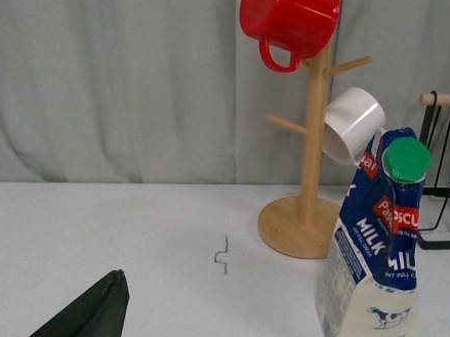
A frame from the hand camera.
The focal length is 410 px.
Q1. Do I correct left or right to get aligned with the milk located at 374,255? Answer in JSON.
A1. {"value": "right"}

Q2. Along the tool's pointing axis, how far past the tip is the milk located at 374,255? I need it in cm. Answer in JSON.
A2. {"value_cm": 17.5}

